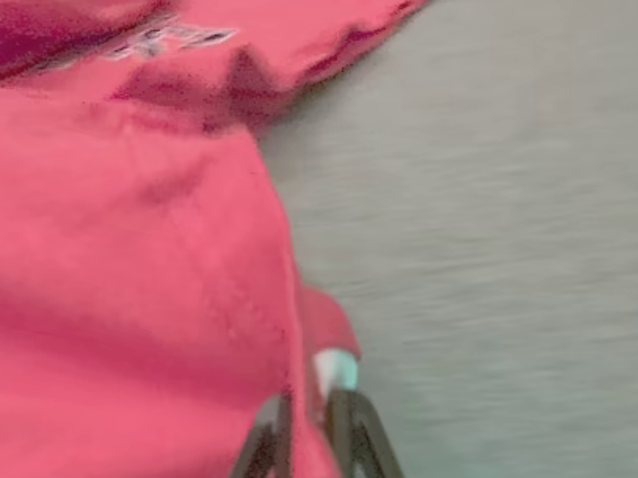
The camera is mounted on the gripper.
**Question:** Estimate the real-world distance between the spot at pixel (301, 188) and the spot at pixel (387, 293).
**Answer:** 40 mm.

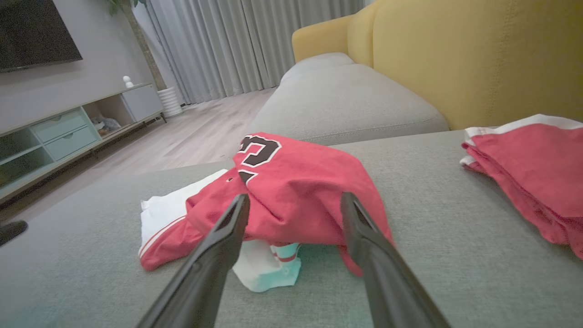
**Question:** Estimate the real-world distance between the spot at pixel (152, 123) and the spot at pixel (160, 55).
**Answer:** 1151 mm.

